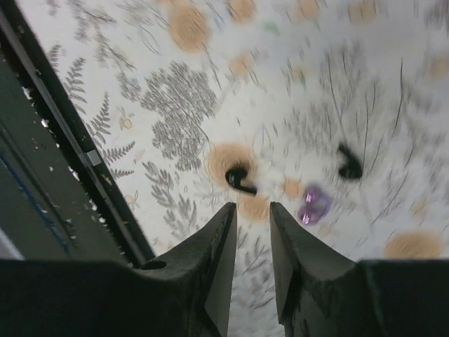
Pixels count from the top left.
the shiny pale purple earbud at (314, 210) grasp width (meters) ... 0.02
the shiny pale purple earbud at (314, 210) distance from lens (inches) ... 10
